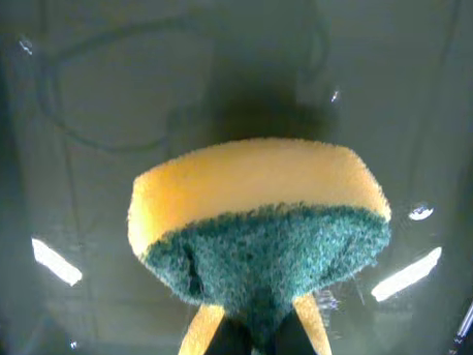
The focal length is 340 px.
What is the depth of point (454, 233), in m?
0.109
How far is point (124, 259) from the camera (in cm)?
11.2
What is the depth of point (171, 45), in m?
0.085
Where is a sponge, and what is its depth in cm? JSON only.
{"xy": [259, 213], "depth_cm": 6.3}
